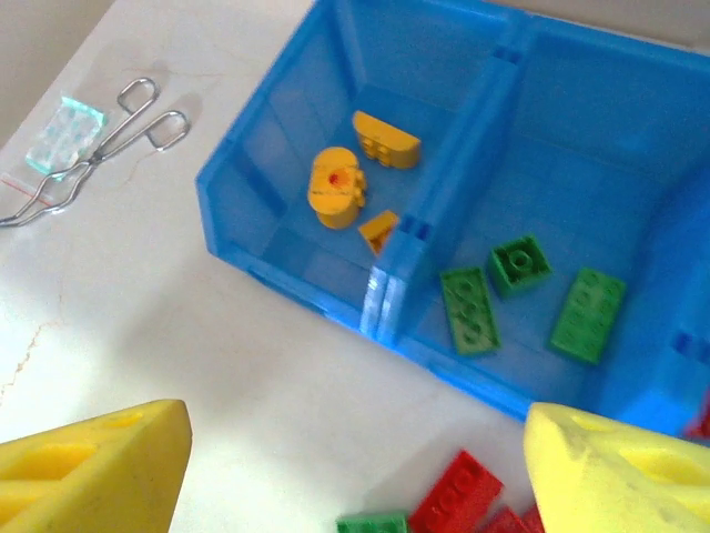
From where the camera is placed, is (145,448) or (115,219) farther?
(115,219)

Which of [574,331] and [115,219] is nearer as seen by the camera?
[574,331]

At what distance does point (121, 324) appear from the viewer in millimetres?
400

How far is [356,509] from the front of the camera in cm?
31.8

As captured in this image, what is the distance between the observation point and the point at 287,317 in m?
0.37

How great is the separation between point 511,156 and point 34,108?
53.7cm

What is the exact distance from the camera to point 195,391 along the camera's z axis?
0.37 m

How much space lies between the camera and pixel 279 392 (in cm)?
35.4

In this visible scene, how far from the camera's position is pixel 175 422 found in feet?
0.29

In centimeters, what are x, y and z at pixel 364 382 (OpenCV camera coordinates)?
(0.9, 9.2, 34.5)

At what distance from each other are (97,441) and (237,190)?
0.27m

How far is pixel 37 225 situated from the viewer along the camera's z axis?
454mm

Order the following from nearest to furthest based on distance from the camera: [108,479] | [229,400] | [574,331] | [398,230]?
[108,479] < [398,230] < [574,331] < [229,400]

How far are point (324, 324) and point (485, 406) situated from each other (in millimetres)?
141

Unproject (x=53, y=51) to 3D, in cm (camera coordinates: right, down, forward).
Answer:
(-37.7, -27.0, 54.4)

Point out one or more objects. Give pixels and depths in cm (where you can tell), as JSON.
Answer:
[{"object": "blue tray", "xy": [277, 250], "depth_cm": 39.0}, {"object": "yellow-orange ring", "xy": [337, 187]}]

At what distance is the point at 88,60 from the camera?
20.40 inches
